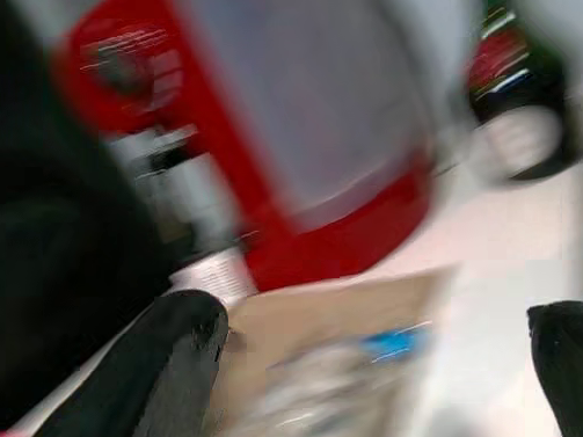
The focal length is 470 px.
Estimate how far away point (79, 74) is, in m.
0.380
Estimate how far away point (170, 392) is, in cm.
7.0
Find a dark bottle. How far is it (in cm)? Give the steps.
Location: (516, 86)
Opposite edges: (468, 95), (566, 82)
Span in pixels = √((566 - 468)² + (95 - 82)²) = 99 px
True span ≈ 7.3 cm
Depth = focal length × true span / span in pixels = 470 × 7.3 / 99 = 34.7 cm
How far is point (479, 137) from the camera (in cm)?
39.7
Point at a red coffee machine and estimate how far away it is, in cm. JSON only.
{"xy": [291, 132], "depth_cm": 34.5}
